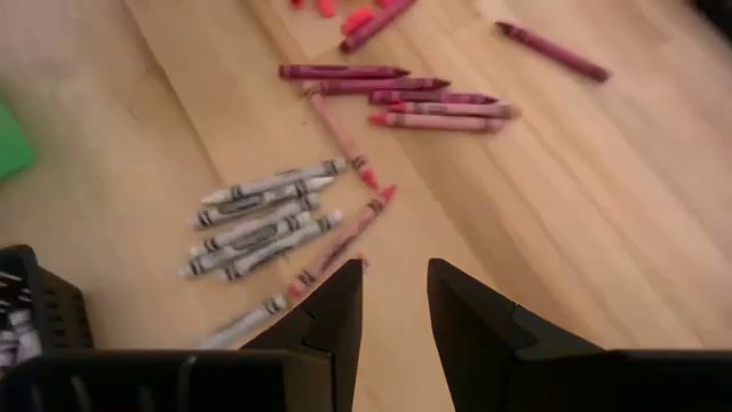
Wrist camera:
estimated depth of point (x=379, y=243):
23.0 centimetres
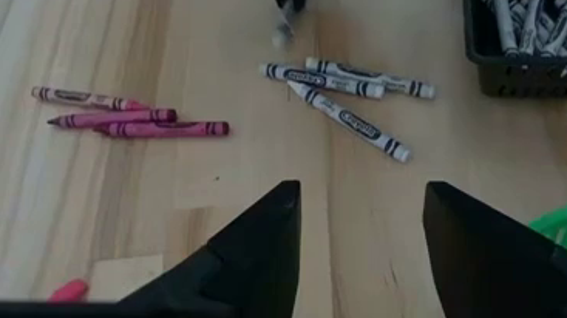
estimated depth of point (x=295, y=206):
9.4 centimetres
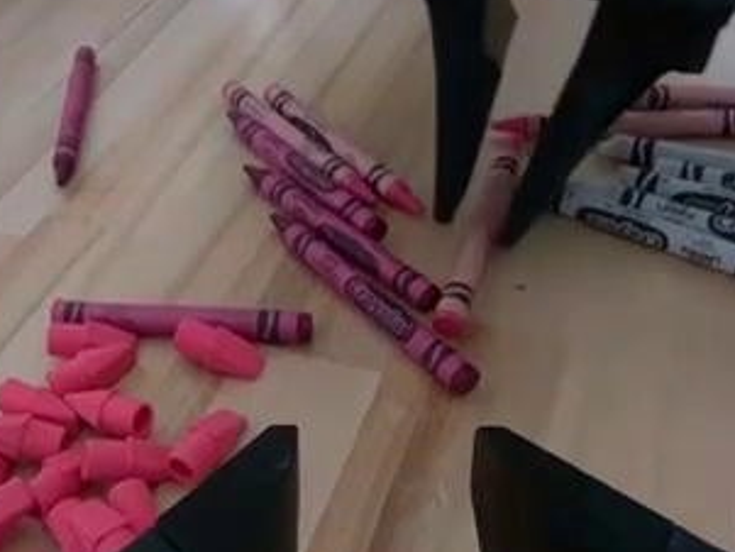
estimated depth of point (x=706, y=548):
7.0 centimetres
